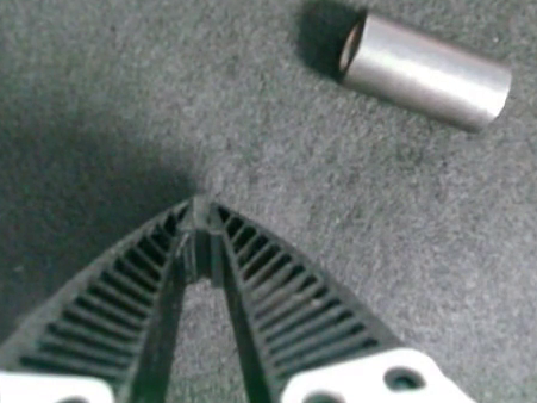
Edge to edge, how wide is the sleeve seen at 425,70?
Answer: 1.6 cm
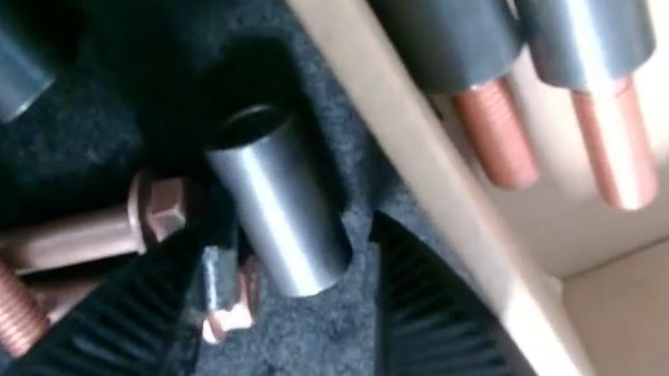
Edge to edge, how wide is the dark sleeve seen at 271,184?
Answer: 1.8 cm
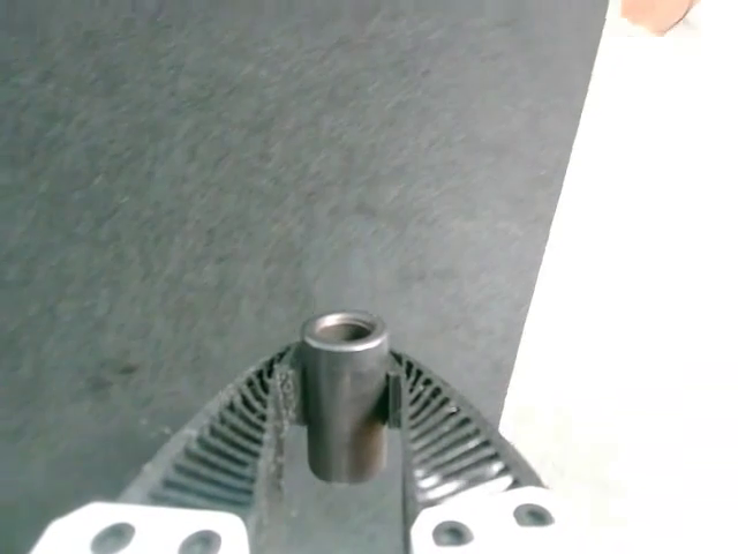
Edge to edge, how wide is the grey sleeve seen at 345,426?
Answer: 2.0 cm
